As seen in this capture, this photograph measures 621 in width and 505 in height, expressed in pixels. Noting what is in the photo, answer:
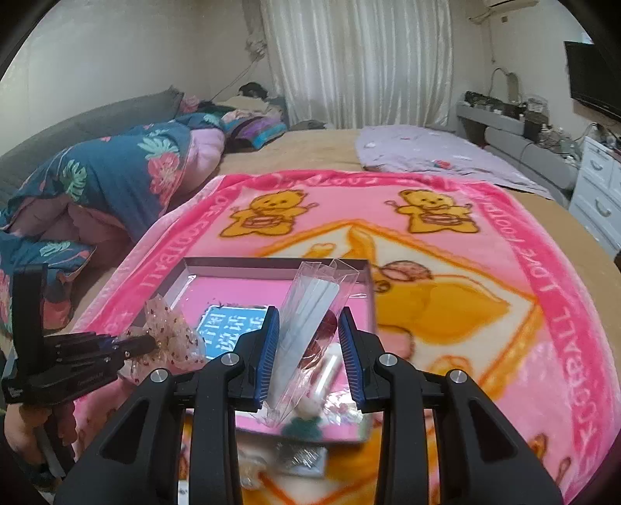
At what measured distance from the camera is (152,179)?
0.48 m

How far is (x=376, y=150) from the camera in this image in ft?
2.88

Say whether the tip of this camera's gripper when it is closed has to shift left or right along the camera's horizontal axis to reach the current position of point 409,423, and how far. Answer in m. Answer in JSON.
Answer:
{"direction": "right", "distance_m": 0.025}

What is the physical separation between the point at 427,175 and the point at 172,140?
74.4cm

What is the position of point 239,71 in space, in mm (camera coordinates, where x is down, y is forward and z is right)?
(-2121, 2059, -794)

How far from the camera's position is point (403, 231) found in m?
0.42

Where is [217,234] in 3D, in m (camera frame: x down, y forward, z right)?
(-0.046, 0.488, -0.195)

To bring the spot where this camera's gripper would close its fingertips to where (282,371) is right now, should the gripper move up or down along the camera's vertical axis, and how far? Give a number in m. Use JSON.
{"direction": "down", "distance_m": 0.023}

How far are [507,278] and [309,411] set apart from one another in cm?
35.4

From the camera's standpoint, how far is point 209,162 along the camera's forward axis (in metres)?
0.80

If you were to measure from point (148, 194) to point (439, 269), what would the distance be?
63.2 cm

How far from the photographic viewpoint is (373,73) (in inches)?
75.45

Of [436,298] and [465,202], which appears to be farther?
[465,202]

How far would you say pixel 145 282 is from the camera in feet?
1.26

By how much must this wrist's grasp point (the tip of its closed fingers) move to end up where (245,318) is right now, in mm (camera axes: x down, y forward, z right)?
(46, 165, -83)

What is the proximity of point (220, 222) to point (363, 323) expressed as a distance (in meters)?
0.41

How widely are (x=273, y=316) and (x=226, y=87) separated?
3.04 m

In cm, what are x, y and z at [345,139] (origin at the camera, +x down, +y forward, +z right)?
(-61.5, 115.5, 20.0)

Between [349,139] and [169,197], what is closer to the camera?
[169,197]

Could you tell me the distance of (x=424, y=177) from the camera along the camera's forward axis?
590 mm

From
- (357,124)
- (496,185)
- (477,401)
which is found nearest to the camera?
(477,401)

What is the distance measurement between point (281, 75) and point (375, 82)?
103.5 centimetres

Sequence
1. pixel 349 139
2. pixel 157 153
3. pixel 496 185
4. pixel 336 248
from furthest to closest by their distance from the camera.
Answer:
pixel 349 139 → pixel 496 185 → pixel 157 153 → pixel 336 248

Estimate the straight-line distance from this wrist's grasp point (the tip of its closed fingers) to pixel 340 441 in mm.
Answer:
109

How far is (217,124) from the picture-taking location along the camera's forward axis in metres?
0.99

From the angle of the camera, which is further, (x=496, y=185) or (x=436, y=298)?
(x=496, y=185)

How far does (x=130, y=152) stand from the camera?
1.384ft
